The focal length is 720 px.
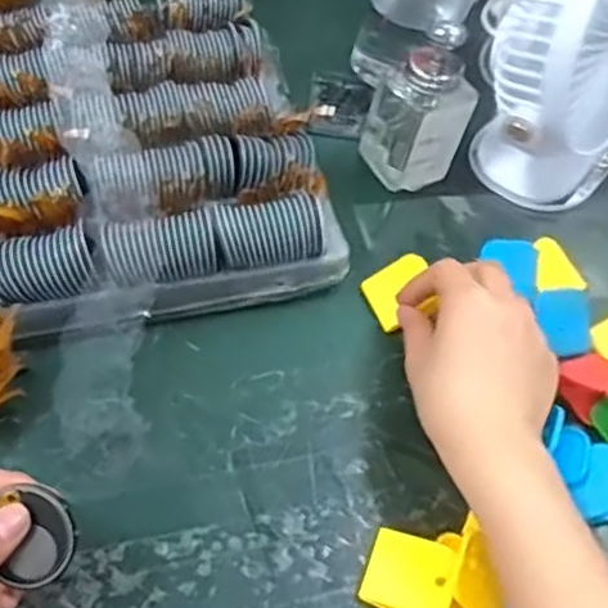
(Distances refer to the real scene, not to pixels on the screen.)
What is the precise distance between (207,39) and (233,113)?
0.086 meters

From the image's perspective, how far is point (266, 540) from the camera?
0.387 metres

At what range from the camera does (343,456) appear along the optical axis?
0.420 metres

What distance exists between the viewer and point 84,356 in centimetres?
40.3

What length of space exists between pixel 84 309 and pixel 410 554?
0.733 ft

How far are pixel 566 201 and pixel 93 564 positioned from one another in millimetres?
418

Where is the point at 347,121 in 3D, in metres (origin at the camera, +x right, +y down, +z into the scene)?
(0.032, -0.154, 0.604)

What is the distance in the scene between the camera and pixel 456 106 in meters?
0.509

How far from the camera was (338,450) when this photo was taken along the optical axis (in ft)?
1.383

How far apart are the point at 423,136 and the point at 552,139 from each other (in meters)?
0.085

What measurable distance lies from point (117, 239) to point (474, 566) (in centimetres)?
26.2

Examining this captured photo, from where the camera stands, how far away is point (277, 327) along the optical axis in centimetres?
46.8

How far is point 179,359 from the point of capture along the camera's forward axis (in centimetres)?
43.8

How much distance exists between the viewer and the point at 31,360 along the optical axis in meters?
0.425

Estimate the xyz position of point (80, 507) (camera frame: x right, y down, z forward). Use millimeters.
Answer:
(-122, 109, 378)

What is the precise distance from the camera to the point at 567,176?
0.547m

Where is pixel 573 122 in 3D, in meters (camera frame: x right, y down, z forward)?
(0.161, -0.113, 0.465)
